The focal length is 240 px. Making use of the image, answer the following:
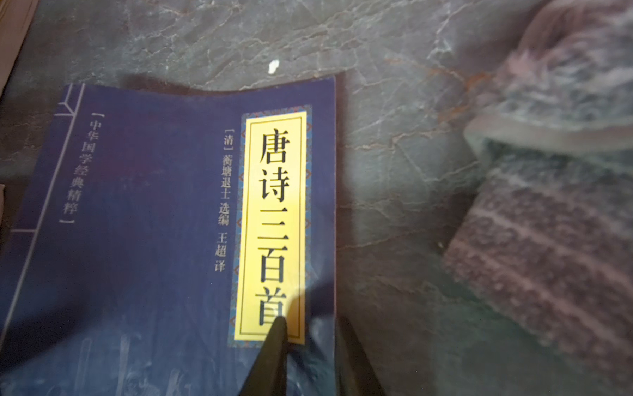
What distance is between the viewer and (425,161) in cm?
10.5

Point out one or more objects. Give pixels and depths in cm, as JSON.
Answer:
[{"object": "striped cloth", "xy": [563, 217], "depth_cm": 6.5}, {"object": "Tang poetry book", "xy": [142, 228], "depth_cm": 11.4}]

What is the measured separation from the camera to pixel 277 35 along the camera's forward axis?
0.420 ft

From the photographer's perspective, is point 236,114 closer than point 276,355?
No

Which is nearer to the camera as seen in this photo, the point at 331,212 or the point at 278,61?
the point at 331,212

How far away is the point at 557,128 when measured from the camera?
0.063m

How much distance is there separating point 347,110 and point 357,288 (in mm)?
77

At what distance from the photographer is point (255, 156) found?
0.367 ft

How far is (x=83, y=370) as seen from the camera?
0.353 feet

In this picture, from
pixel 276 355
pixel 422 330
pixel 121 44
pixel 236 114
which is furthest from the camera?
pixel 121 44

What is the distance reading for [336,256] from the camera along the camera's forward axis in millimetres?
108

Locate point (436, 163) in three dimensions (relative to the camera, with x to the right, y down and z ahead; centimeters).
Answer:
(5.2, -1.4, 10.4)

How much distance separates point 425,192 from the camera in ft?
0.340

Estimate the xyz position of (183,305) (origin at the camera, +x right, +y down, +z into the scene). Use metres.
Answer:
(-0.061, 0.046, 0.107)

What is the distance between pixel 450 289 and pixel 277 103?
4.26 inches

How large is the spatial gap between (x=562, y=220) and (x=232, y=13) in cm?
17.1

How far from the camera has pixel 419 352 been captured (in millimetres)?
97

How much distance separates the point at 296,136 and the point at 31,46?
228mm
